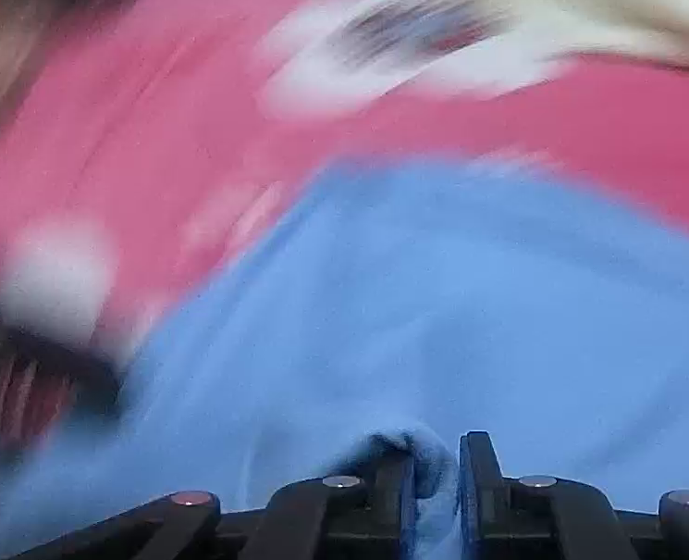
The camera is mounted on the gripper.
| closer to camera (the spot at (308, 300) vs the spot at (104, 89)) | the spot at (308, 300) |
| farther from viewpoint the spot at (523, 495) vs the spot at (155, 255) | the spot at (155, 255) |
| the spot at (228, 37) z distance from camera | 0.53 m |
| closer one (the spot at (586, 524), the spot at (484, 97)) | the spot at (586, 524) |
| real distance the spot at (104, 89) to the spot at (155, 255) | 0.23 m |
